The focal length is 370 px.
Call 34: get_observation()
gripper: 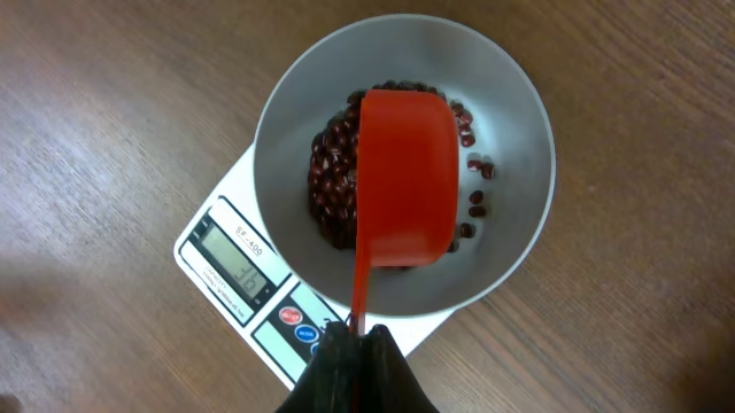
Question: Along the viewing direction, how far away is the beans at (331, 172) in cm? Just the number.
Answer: 18.4

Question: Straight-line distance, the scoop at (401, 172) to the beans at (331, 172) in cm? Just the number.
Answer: 9.2

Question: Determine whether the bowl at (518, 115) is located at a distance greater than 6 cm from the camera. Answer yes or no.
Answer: yes

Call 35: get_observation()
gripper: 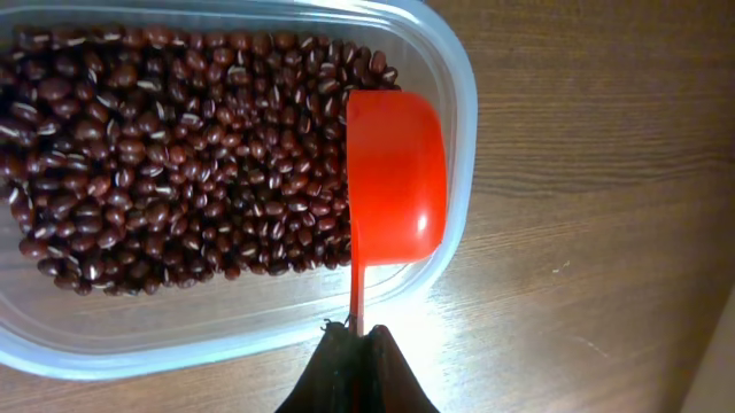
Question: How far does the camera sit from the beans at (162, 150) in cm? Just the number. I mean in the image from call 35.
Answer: 12.5

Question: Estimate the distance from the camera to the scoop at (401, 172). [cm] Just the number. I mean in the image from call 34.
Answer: 9.6

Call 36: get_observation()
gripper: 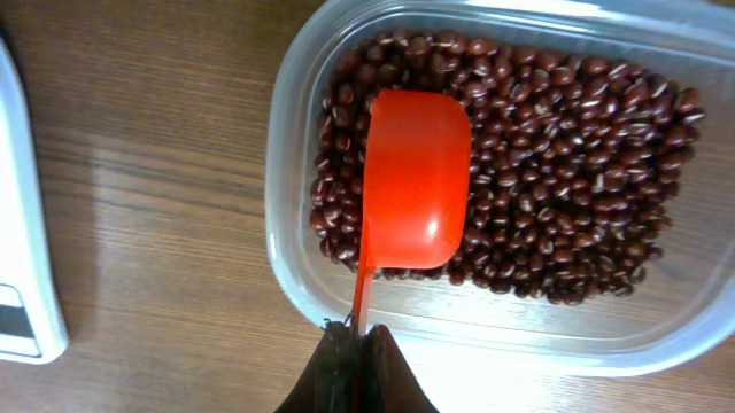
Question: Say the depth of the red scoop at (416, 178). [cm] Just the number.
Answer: 10.1

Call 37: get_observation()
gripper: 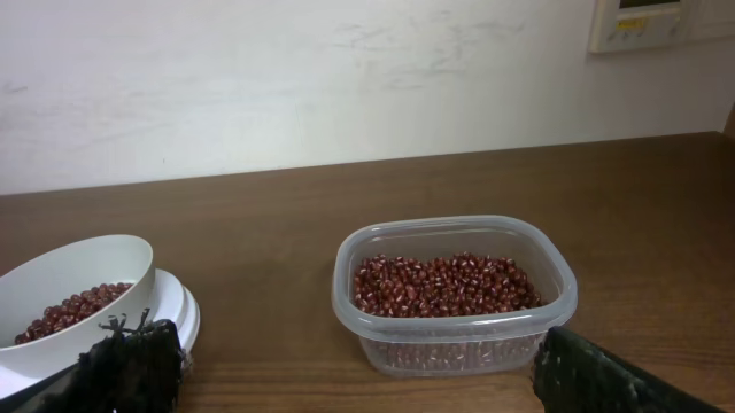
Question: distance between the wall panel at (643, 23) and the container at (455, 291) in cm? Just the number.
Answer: 51.4

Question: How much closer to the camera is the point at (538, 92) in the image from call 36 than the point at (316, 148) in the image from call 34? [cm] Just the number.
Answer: 5.8

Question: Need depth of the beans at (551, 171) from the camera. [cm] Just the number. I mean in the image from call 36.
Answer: 14.5

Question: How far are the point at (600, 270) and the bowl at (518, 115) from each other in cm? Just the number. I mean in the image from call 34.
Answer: 11.7

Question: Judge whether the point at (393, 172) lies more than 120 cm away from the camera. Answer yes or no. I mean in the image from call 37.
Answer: no

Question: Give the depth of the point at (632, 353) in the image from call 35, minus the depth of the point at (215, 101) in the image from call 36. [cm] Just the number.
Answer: 20.4

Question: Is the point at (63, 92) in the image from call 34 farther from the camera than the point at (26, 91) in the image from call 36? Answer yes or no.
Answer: yes

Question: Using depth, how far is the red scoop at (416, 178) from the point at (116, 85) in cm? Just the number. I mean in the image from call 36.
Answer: 15.7

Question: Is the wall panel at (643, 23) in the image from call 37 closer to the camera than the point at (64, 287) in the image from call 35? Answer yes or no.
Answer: no

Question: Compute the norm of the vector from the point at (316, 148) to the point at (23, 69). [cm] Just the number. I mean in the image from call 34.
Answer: 27.6

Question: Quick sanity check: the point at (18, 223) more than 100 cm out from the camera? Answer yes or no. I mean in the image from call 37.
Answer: no

